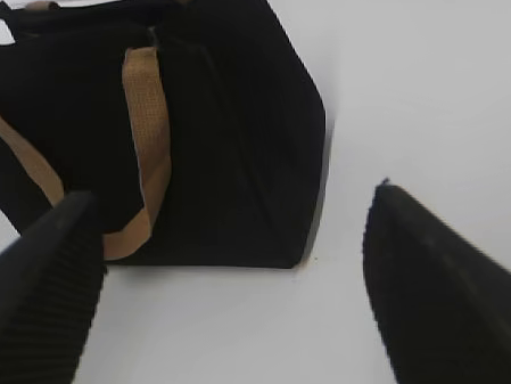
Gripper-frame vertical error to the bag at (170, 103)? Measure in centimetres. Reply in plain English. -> The up/down offset of the bag at (170, 103) from the tool axis, in the gripper frame, is 6.7 centimetres down.
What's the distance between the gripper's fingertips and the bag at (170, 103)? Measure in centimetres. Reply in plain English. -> The separation between the fingertips and the bag at (170, 103) measures 24.3 centimetres.
